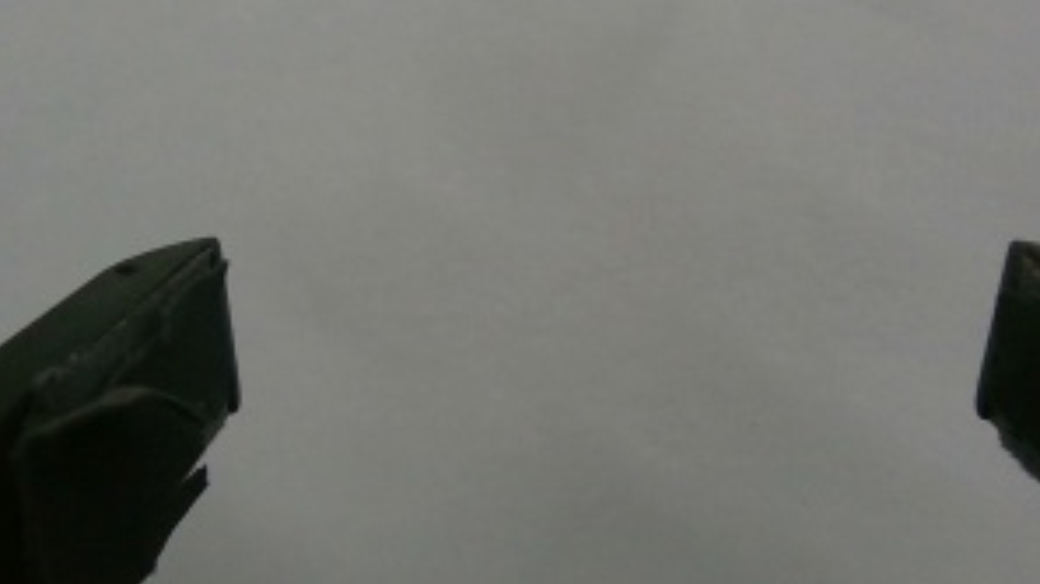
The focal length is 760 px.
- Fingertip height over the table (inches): 2.8
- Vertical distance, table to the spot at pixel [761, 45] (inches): 0.0
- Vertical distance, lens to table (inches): 6.9
